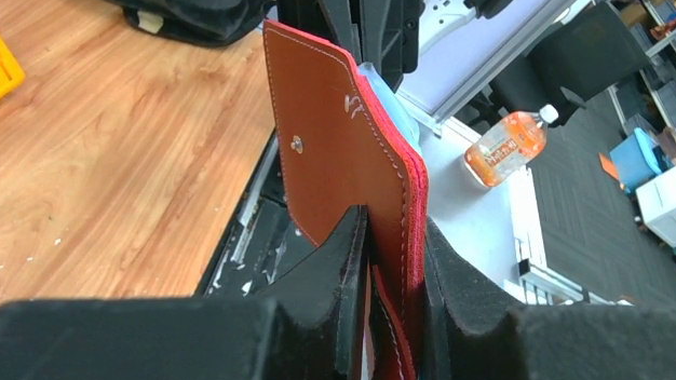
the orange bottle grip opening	9.5 cm
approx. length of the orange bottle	20.4 cm
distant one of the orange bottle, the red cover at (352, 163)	the orange bottle
